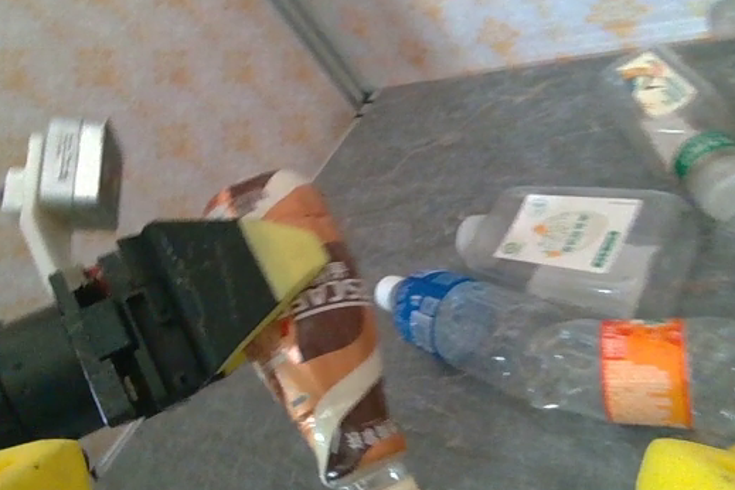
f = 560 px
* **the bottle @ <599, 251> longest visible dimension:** 16.8 cm
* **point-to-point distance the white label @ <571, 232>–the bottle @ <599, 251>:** 2.9 cm
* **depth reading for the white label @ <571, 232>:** 37.7 cm
